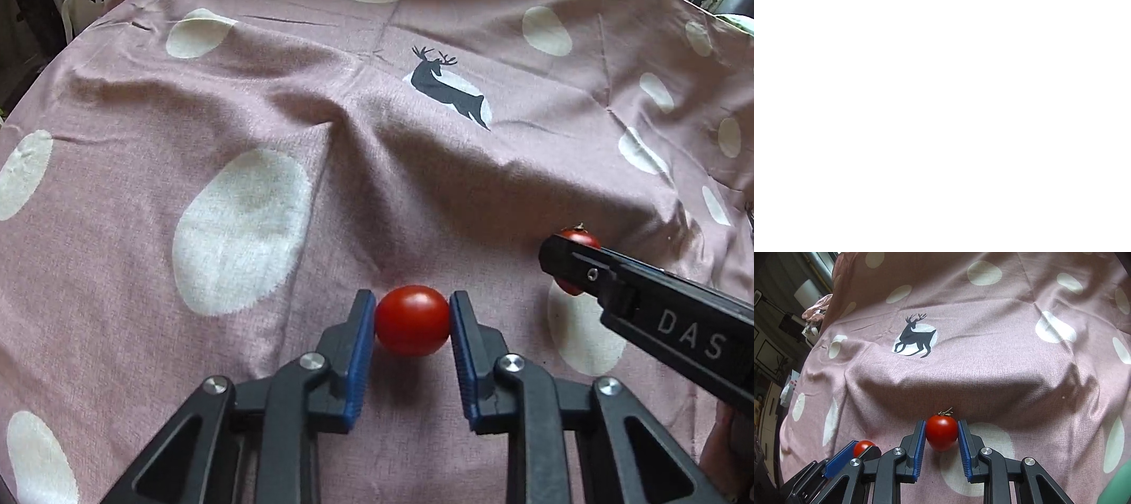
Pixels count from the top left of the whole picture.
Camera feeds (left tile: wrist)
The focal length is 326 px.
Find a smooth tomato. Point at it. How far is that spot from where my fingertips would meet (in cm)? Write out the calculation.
Where the fingertips would meet: pixel (415, 304), depth: about 13.1 cm
Smooth tomato: pixel (413, 321), depth: about 10.6 cm
Ahead = object depth - fingertip depth = 10.6 - 13.1 = -2.5 cm
Right of the fingertips: about -0.1 cm
Down from the fingertips: about 0.0 cm
Straight-line distance = sqrt(ahead^2 + right^2 + down^2) = sqrt((-2.5)^2 + (-0.1)^2 + 0.0^2) = 2.5 cm
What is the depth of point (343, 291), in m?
0.123
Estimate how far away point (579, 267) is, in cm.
11.7
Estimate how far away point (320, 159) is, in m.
0.124
